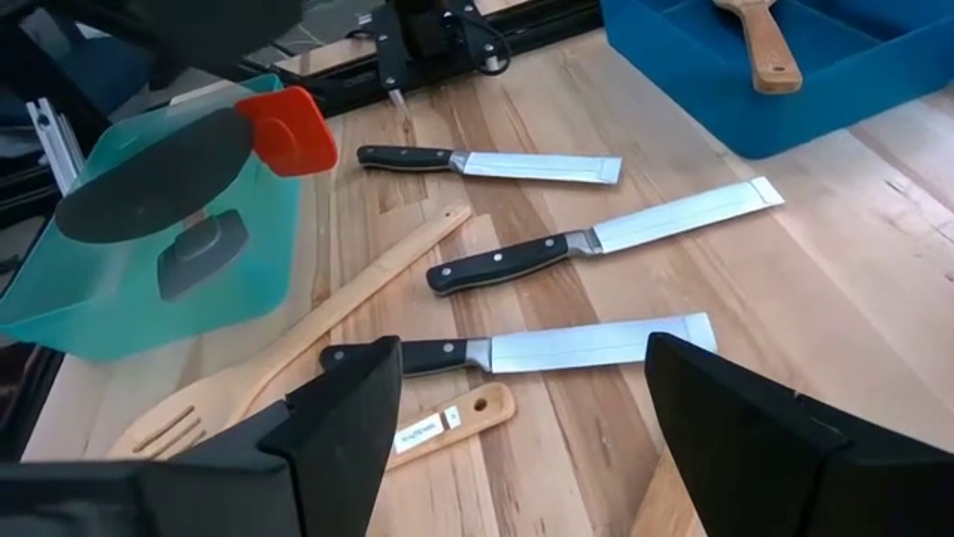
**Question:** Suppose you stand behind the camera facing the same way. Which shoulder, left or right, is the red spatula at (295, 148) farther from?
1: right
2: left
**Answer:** 1: right

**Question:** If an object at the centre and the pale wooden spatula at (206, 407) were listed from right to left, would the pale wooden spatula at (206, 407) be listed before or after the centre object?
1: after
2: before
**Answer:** 1: after

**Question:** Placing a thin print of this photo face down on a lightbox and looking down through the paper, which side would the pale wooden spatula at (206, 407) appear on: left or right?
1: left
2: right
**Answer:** 2: right

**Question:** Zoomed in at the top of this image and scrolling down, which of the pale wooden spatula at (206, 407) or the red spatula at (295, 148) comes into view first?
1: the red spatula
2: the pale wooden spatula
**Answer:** 1: the red spatula

